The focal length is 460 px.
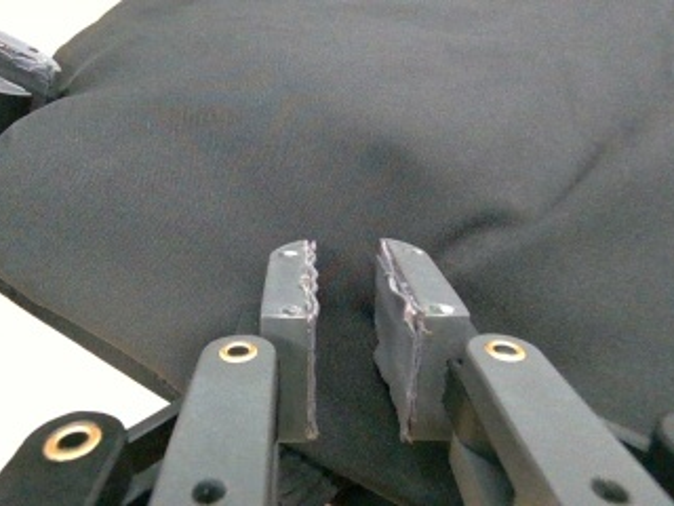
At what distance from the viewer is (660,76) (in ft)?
0.645

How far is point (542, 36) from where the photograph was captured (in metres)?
0.207

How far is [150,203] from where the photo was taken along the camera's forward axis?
0.156m

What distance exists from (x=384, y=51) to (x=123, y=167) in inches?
4.64

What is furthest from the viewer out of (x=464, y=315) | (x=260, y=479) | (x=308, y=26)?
(x=308, y=26)

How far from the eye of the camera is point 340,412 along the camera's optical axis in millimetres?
104

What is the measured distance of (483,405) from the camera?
0.212 feet

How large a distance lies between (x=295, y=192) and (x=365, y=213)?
26 mm

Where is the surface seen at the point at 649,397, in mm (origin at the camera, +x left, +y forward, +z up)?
(-74, 114, -34)

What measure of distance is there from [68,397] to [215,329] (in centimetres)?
5.4

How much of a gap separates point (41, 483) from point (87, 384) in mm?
102

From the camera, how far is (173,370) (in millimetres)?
127

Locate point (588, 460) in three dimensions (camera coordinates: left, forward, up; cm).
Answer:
(-2.7, 5.2, -2.3)

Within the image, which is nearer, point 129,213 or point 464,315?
point 464,315

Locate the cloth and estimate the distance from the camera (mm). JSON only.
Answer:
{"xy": [493, 127], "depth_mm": 176}

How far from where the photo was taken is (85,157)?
0.533 feet

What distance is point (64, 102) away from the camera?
7.02 inches
